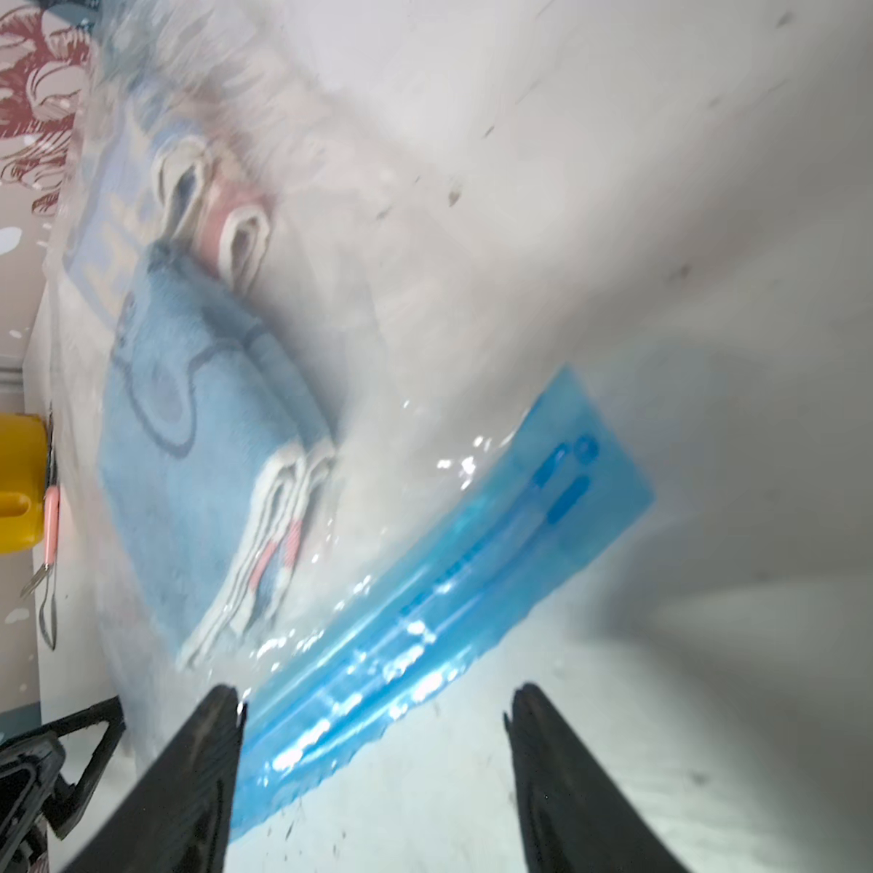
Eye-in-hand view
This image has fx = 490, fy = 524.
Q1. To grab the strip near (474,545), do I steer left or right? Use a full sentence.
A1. Aligning the TCP with the strip near (474,545) requires a shift to the right.

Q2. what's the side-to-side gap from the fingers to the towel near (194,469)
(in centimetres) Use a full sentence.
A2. I need to move sideways to line up with the towel near (194,469), and the move is 7.3 centimetres left.

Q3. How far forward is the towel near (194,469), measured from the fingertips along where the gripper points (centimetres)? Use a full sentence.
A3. Along the gripper's pointing direction, the towel near (194,469) lies ahead of the fingertips by 10.4 centimetres.

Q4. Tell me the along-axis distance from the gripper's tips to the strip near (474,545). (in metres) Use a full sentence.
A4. Along where the gripper points, the separation between its tips and the strip near (474,545) is 0.042 metres.

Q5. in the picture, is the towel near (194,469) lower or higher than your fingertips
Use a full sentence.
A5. The towel near (194,469) is higher in the picture.

